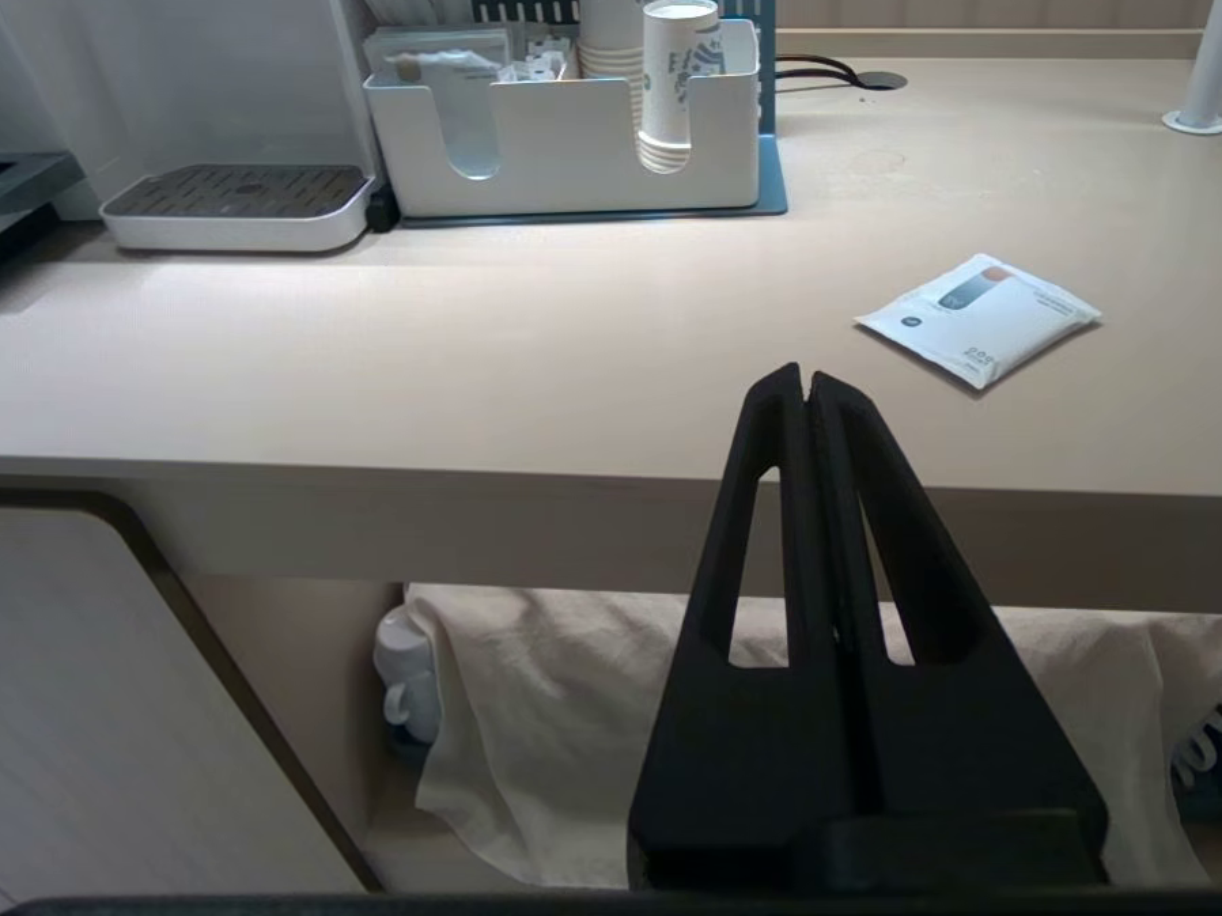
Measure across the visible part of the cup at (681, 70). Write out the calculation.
Physical span ≈ 5.6 cm
Edge pixels: (644, 70), (722, 72)
Span in the image = sqrt((722 - 644)^2 + (72 - 70)^2) = 78 px
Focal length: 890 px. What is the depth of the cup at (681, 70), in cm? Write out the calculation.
Distance = focal length * physical span / span in the image = 890 * 5.6 / 78 = 63.9 cm
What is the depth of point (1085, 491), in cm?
43.5
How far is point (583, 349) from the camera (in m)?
0.54
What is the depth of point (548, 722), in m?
0.79
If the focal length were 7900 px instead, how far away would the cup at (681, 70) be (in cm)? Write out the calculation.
Distance = focal length * physical span / span in the image = 7900 * 5.6 / 78 = 567.2 cm
